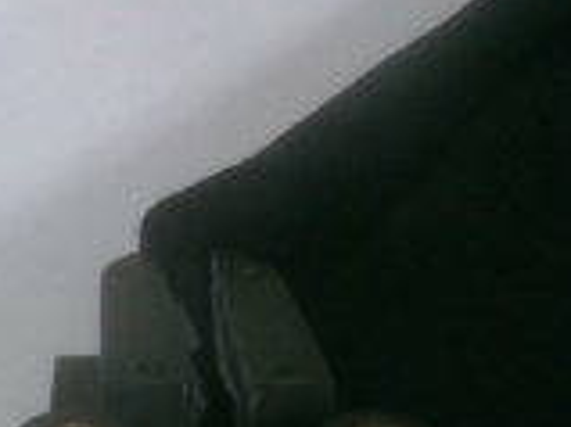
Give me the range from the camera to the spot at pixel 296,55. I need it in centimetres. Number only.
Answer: 31.5
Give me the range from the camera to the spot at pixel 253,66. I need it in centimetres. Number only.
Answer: 30.5
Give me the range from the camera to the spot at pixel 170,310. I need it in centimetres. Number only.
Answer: 9.3
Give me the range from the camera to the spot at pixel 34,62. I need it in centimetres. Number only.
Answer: 27.6
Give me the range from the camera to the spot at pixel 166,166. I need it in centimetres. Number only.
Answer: 26.3
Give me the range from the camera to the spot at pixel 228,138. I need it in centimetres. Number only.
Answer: 27.9
